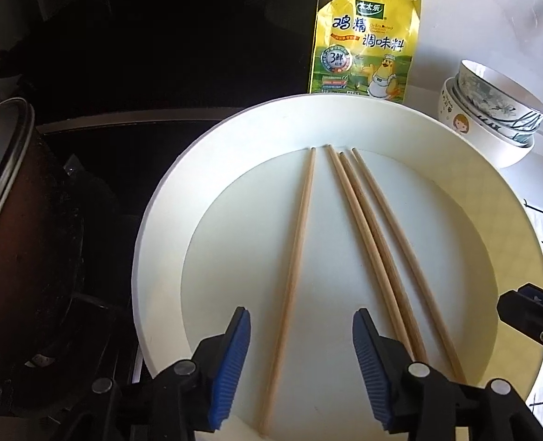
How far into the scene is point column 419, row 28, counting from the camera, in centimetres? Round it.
26 cm

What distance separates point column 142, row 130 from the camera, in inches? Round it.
13 in

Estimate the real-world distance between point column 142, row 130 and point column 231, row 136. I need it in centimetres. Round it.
18 cm

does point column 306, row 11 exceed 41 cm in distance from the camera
no

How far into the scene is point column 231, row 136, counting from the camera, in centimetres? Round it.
21 cm

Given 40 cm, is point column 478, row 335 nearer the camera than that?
yes

